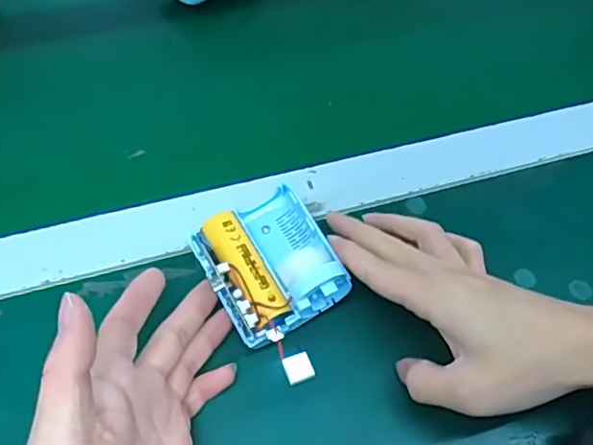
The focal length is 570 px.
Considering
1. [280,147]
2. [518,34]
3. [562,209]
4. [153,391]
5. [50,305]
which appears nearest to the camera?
[153,391]

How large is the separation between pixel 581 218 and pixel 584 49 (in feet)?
3.10

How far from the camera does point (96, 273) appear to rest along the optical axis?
0.36 metres

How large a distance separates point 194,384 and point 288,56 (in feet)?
3.88

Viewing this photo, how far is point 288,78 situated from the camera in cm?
140.6

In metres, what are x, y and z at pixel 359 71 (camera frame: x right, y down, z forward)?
(0.154, -0.367, 1.383)

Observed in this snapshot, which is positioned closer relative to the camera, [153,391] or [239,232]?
[153,391]

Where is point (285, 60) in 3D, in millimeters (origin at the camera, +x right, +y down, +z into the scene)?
(-27, -392, 1391)

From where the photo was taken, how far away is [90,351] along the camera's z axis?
0.23m

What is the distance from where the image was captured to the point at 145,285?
0.31m

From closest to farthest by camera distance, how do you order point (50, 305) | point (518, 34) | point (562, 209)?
point (50, 305)
point (562, 209)
point (518, 34)

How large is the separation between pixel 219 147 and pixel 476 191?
1145 mm

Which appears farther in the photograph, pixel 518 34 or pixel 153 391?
pixel 518 34

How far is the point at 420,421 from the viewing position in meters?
0.31

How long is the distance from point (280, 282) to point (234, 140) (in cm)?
118.3

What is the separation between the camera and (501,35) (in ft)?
4.02

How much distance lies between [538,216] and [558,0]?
0.92m

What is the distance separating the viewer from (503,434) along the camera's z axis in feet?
1.00

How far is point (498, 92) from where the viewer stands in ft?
4.27

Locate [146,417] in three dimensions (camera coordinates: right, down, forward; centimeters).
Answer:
(-6.8, 8.8, 26.2)

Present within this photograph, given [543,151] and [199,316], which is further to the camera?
[543,151]

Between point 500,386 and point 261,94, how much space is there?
1.25m

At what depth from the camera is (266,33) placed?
4.440 feet
